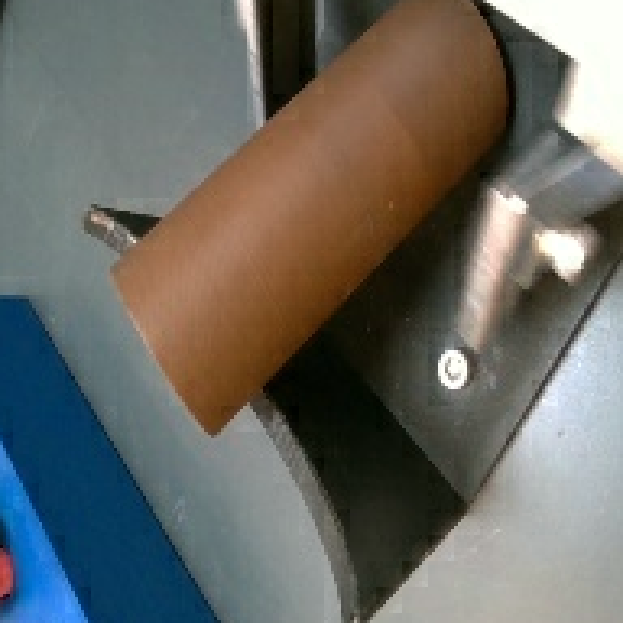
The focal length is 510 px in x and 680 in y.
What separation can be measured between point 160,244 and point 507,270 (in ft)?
0.26

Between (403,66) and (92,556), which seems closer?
(403,66)

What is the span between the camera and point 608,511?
142 millimetres

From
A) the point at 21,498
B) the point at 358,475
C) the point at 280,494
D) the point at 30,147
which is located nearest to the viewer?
the point at 358,475

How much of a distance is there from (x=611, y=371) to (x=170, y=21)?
225 millimetres

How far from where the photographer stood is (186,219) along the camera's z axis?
118 millimetres

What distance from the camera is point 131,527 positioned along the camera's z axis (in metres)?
0.25

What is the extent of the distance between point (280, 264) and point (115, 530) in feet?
0.56

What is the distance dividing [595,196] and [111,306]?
243mm

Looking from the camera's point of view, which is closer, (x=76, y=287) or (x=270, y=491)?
(x=270, y=491)

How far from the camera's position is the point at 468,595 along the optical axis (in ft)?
0.55

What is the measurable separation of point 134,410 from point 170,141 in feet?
0.34

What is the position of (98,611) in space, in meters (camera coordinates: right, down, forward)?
(-0.085, 0.091, 0.209)

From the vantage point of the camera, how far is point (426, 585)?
6.90 inches

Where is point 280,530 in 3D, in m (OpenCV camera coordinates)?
(-0.013, 0.068, 0.212)

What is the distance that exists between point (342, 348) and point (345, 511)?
0.219 feet

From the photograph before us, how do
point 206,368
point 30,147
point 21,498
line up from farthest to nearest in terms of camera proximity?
1. point 30,147
2. point 21,498
3. point 206,368

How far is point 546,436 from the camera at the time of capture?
0.15 metres

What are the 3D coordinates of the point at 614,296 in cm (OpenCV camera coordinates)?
(8.8, -0.3, 14.1)

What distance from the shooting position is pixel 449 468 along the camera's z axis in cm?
16.3

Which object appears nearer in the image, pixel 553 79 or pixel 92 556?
pixel 553 79

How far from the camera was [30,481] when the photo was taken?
0.24 meters

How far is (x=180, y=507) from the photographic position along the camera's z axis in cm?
24.8
